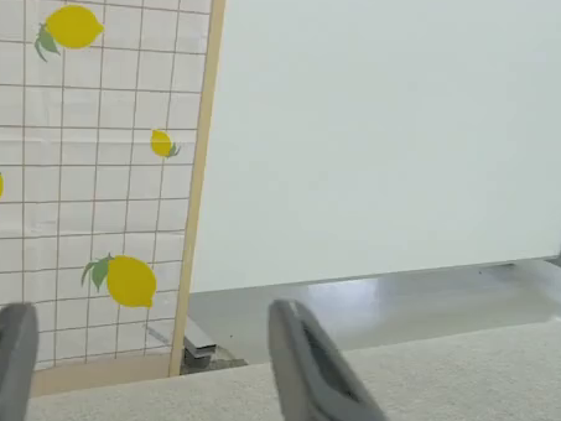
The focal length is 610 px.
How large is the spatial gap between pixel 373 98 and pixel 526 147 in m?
0.473

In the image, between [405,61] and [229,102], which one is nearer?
[229,102]

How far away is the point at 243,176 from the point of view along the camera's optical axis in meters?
1.156

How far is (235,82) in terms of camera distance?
108.7 cm

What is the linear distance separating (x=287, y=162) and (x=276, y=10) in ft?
0.889

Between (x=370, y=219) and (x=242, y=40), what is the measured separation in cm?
49.6

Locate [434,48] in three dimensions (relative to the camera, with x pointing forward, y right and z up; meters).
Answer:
(1.306, 0.281, 0.306)

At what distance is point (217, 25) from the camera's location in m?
0.846

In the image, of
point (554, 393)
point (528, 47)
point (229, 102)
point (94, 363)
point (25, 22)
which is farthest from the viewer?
point (528, 47)

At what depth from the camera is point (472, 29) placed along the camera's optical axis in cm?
134.3

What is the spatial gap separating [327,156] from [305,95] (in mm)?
134

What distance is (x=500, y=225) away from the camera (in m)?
1.600

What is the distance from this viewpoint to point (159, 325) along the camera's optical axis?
945mm

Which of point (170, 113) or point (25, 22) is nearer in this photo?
point (25, 22)

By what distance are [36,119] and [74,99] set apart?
5.6 cm

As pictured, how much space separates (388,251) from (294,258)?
0.246 meters

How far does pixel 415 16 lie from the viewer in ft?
4.114

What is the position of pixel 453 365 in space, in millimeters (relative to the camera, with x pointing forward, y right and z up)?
(488, 127, -117)

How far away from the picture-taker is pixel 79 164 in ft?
2.597

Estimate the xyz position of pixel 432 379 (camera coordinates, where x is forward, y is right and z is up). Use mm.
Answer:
(460, 106, -121)

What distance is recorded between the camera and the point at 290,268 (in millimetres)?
1294

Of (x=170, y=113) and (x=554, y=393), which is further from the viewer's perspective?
(x=170, y=113)

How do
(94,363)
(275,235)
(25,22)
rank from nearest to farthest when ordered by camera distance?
(25,22) → (94,363) → (275,235)
